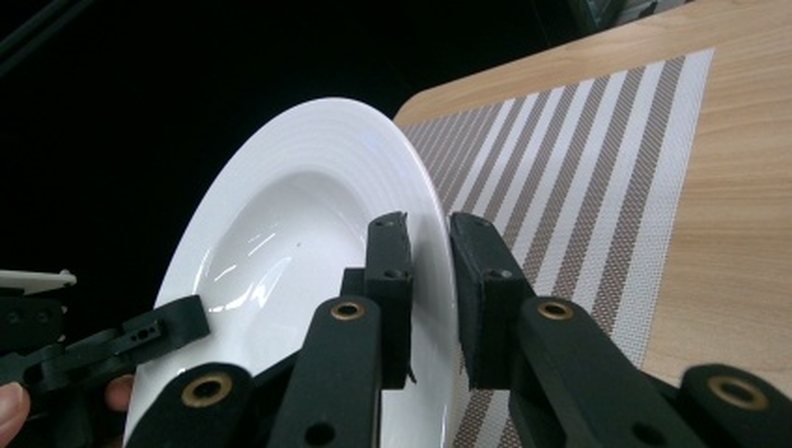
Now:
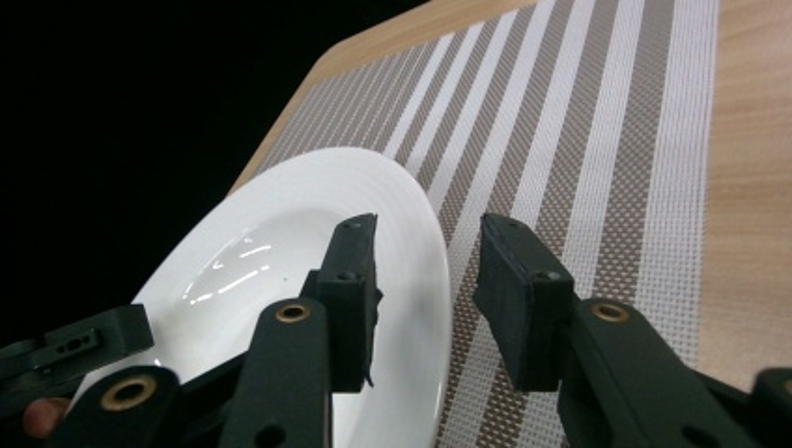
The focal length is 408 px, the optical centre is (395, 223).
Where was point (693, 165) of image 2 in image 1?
[671, 219]
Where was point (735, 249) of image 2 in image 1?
[686, 274]
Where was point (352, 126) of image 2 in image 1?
[433, 167]
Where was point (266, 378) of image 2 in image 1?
on the gripper
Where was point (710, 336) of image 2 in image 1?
[663, 324]
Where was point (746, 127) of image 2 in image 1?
[706, 197]
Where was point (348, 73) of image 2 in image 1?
[428, 122]
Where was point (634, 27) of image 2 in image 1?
[648, 113]
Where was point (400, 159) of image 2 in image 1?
[473, 198]
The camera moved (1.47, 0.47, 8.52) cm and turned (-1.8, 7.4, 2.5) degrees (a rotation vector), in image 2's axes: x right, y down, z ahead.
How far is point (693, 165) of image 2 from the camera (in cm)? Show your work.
In image 1: (671, 219)
Lens distortion: small
Corrected for the turn = (671, 219) rotated by (1.8, -7.4, -2.5) degrees = (600, 197)
Shift in x = 600 - 693 = -93 px
Pixels from centre = 600 - 395 = 205 px
Depth = (focal length · move right - pixels from centre · move ahead) / shift = (408 · 1.47 - 205 · 8.52) / (-93) = (599.76 - 1746.6) / (-93) = -1146.84 / (-93) = 12.3 cm
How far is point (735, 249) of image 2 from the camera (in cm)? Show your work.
In image 1: (686, 274)
Lens distortion: small
Corrected for the turn = (686, 274) rotated by (1.8, -7.4, -2.5) degrees = (614, 247)
Shift in x = 614 - 735 = -121 px
Pixels from centre = 614 - 395 = 219 px
Depth = (focal length · move right - pixels from centre · move ahead) / shift = (408 · 1.47 - 219 · 8.52) / (-121) = (599.76 - 1865.88) / (-121) = -1266.12 / (-121) = 10.5 cm
